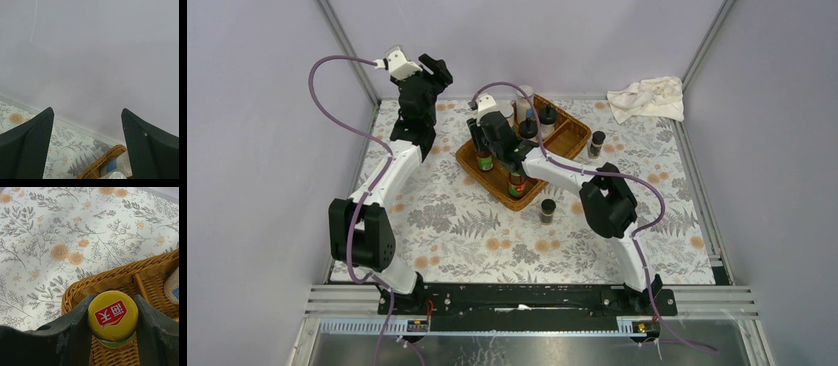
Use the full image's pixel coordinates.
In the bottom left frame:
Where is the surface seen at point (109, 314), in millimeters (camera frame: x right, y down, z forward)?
(13, 24, 100)

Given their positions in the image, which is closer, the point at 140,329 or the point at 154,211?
the point at 140,329

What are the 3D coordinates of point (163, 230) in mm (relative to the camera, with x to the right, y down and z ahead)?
(163, -103, 334)

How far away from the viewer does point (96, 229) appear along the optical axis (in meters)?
0.37

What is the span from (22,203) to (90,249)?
0.730 ft

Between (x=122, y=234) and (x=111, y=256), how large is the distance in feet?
0.19

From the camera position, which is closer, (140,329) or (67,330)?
(67,330)

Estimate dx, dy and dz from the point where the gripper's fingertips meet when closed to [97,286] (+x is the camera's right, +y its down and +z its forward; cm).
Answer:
(-0.8, -0.3, 12.3)

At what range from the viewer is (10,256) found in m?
0.38

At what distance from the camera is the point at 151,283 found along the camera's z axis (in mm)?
291

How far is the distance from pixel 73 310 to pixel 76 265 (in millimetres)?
244

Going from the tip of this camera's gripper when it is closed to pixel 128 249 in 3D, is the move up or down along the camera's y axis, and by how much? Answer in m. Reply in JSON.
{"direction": "up", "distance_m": 0.077}

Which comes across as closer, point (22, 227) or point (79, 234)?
point (79, 234)

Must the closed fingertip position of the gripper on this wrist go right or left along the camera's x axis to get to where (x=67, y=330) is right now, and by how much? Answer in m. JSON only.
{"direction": "left", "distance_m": 0.032}

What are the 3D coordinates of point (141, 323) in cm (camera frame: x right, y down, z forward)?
(3.5, 3.2, 10.4)

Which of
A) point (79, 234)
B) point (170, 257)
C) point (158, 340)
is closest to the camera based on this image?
point (158, 340)

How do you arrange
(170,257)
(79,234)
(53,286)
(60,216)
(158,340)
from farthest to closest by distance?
(60,216), (79,234), (53,286), (170,257), (158,340)

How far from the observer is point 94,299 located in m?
0.11

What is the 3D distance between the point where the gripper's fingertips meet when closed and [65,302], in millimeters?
122

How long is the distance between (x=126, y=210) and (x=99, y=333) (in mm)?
340

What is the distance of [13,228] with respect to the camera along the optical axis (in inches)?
16.05

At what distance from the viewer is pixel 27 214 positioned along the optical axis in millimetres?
416

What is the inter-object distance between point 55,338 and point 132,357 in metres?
0.24

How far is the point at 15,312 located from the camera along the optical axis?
332mm

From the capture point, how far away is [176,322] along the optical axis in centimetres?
7.6

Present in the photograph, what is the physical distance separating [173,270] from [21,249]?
324mm

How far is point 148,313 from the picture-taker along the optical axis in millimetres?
91
